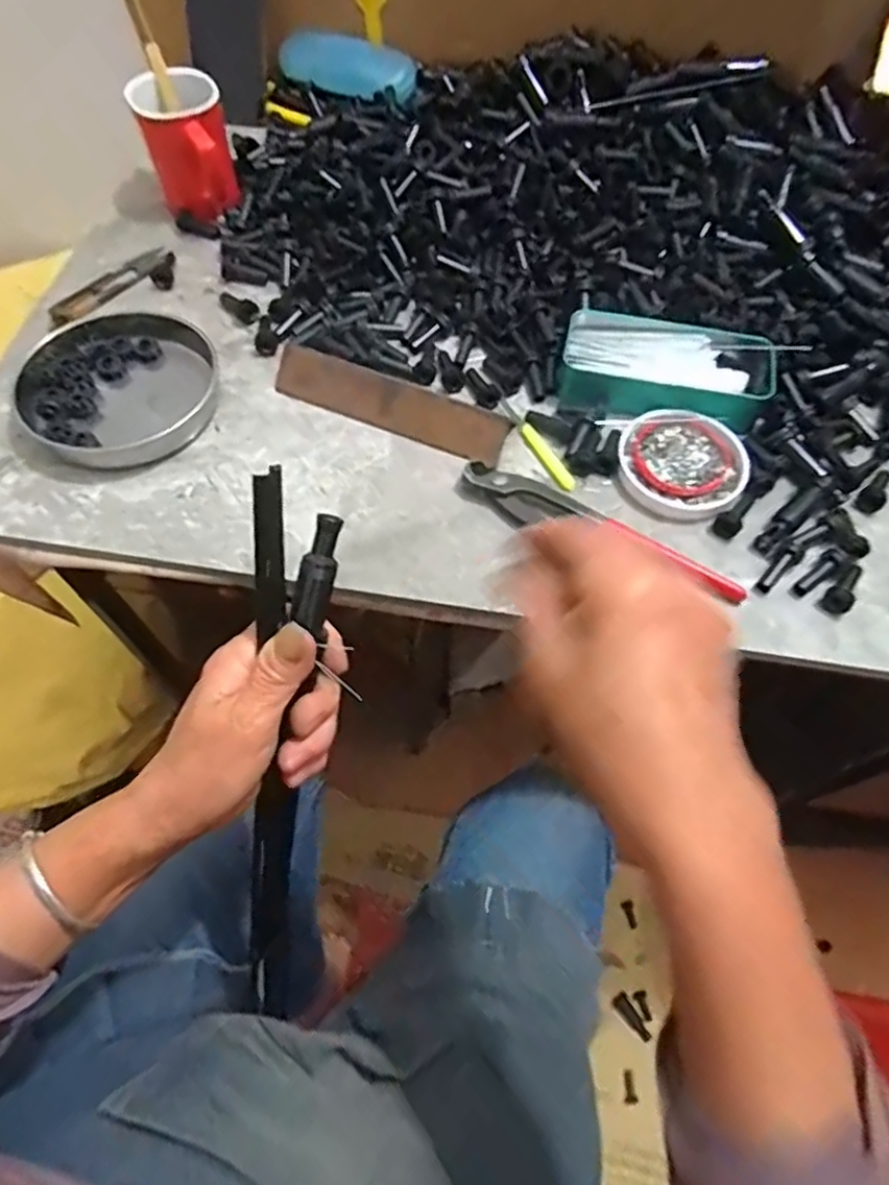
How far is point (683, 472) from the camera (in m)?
0.477
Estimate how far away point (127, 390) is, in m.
0.477
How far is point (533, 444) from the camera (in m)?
0.483
